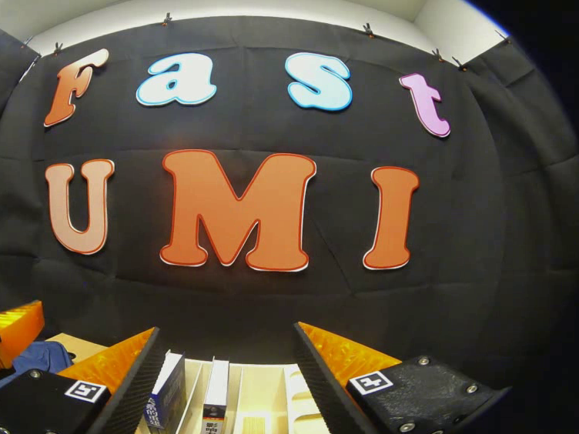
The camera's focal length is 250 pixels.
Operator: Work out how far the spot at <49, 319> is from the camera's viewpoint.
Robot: 46.2 centimetres
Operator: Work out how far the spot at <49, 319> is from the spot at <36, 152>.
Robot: 68.1 centimetres
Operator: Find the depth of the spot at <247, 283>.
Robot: 60.0 centimetres
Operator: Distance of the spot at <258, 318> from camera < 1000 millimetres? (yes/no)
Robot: yes
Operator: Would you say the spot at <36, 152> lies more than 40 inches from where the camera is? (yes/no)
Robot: no
